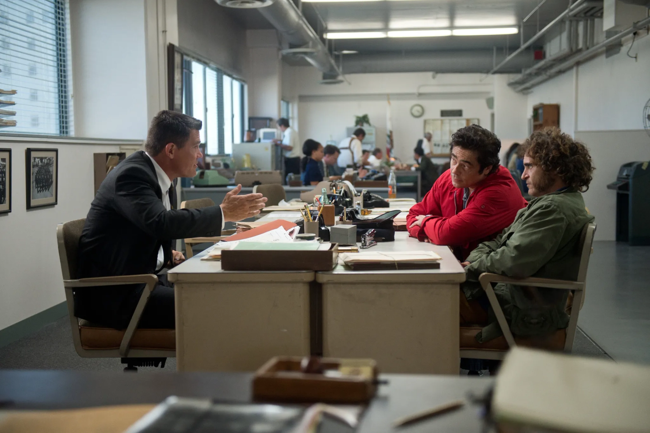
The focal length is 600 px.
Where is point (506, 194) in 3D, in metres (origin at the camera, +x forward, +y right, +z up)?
(2.73, 0.82, 0.10)

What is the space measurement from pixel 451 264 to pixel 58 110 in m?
4.40

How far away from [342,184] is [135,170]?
1909mm

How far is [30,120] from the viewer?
4.78 meters

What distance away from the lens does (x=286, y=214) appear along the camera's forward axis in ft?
13.8

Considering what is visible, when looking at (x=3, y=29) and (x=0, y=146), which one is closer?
(x=0, y=146)

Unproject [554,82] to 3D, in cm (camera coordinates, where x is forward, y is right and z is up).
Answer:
(1280, 490, 286)

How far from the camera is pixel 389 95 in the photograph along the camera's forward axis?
16969 mm

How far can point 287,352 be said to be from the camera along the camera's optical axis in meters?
2.00

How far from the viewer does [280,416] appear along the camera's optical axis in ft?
2.59

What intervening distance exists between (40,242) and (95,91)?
1882 millimetres

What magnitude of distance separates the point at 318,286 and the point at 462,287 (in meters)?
0.58

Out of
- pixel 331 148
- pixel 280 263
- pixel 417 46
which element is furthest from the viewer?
pixel 417 46

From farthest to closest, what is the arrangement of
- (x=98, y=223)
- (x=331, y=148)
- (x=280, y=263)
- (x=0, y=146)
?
1. (x=331, y=148)
2. (x=0, y=146)
3. (x=98, y=223)
4. (x=280, y=263)

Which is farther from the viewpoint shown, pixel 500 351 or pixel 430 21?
pixel 430 21

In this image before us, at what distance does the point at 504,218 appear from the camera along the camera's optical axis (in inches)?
107

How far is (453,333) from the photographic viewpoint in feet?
6.51

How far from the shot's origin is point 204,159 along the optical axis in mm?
8312

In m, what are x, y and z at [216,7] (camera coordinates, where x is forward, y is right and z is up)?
(9.68, -1.76, 3.36)

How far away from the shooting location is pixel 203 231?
2.45 meters

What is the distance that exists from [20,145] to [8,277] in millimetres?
863

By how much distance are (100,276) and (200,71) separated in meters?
7.14

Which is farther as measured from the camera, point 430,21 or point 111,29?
point 430,21
